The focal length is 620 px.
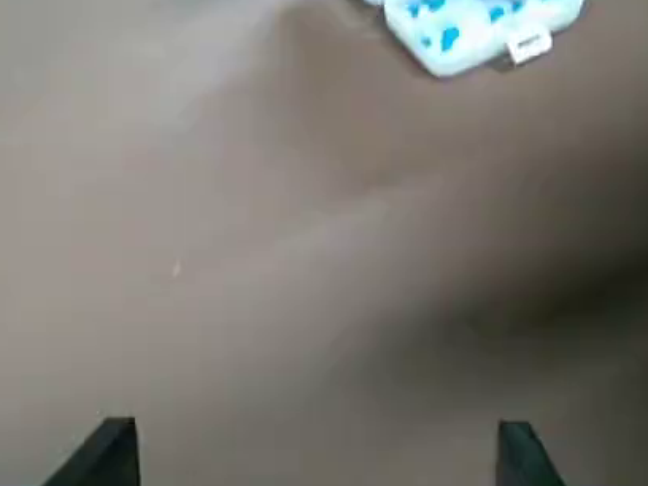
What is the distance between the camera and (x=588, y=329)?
265 millimetres

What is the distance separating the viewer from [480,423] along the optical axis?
251 mm

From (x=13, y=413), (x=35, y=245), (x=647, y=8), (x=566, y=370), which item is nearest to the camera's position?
(x=566, y=370)

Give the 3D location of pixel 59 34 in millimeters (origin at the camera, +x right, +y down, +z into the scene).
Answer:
(-182, -145, 429)

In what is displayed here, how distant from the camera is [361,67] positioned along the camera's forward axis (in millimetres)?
373

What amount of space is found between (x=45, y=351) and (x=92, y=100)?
0.167 m

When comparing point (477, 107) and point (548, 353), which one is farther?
point (477, 107)

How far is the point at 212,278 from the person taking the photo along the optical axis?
0.306m

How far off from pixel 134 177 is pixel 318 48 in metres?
0.139

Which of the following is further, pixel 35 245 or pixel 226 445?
pixel 35 245

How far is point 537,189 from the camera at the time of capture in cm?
30.7

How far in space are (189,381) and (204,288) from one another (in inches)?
1.86

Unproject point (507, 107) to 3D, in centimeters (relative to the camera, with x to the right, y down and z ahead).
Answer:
(10.3, -7.6, 34.0)

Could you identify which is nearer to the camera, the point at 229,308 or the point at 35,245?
the point at 229,308

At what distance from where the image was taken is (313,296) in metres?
0.293

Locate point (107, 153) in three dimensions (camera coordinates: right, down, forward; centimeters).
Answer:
(-12.5, -5.2, 36.1)

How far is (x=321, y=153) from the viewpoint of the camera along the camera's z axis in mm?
340

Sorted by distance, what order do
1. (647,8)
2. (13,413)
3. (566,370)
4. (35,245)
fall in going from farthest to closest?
(647,8)
(35,245)
(13,413)
(566,370)

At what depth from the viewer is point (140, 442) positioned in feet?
0.876

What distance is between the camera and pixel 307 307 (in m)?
0.290

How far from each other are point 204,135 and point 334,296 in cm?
13.3

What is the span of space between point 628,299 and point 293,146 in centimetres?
18.8

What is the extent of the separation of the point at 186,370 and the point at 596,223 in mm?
205
